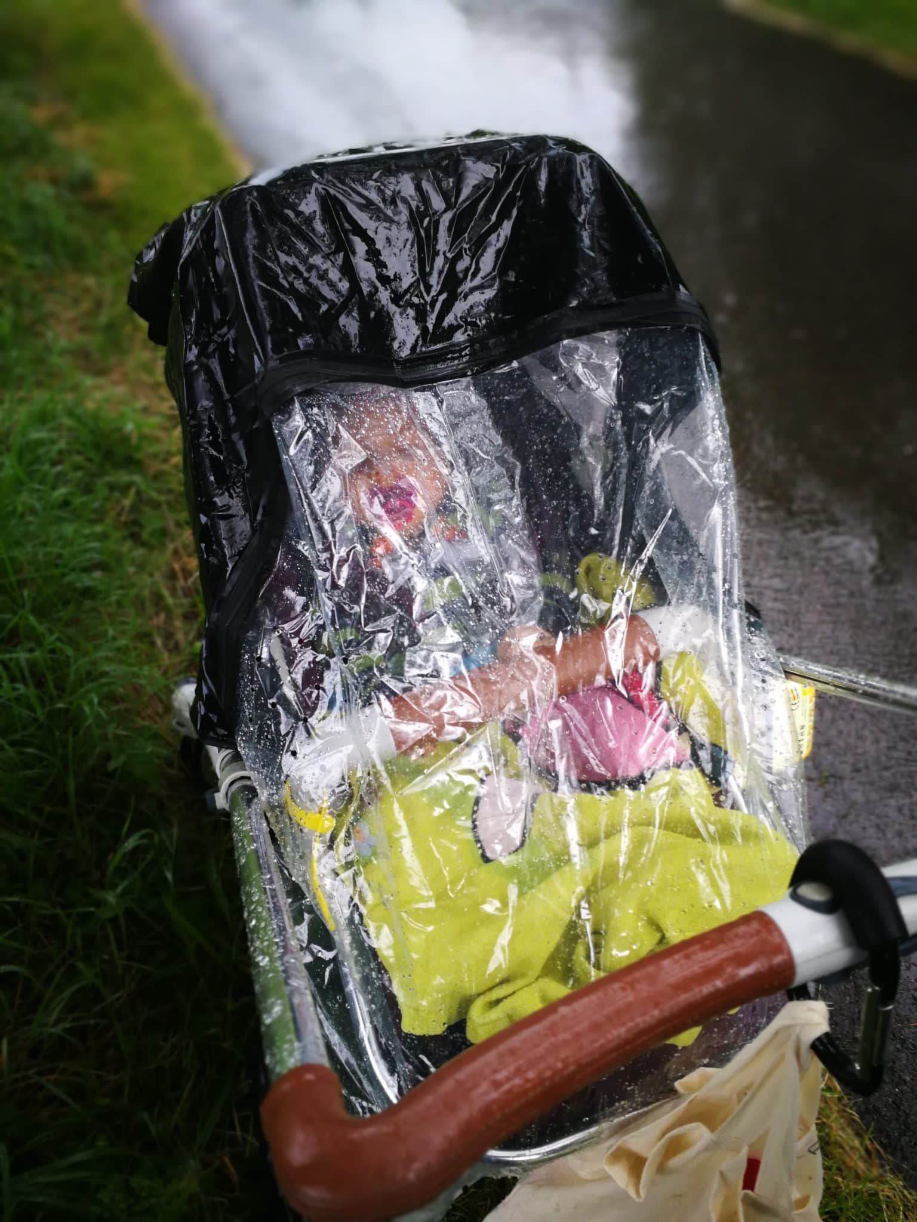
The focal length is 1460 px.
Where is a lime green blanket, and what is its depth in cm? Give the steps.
Position in the image: (542, 885)
Endpoints: (359, 900), (795, 855)
Apparent size = sqrt((795 - 359)**2 + (900 - 855)**2) = 438 px
Actual size ~ 33.0 cm
Depth = focal length * actual size / apparent size = 1460 * 33.0 / 438 = 110.0 cm
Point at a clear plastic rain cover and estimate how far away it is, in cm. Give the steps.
Position in the image: (513, 700)
Endpoints: (525, 1140), (537, 352)
Apparent size = sqrt((537 - 525)**2 + (1140 - 352)**2) = 788 px
Actual size ~ 64.6 cm
Depth = focal length * actual size / apparent size = 1460 * 64.6 / 788 = 119.7 cm
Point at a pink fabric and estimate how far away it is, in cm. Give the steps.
Position in the image: (602, 738)
Endpoints: (522, 732), (681, 743)
Apparent size = sqrt((681 - 522)**2 + (743 - 732)**2) = 159 px
Actual size ~ 12.9 cm
Depth = focal length * actual size / apparent size = 1460 * 12.9 / 159 = 118.5 cm
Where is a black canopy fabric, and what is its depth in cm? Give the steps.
Position in the image: (373, 312)
Endpoints: (187, 444), (603, 160)
Apparent size = sqrt((603 - 187)**2 + (444 - 160)**2) = 504 px
Actual size ~ 41.2 cm
Depth = focal length * actual size / apparent size = 1460 * 41.2 / 504 = 119.3 cm
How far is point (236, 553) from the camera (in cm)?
117.4
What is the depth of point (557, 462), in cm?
129.4
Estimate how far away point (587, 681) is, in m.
1.22
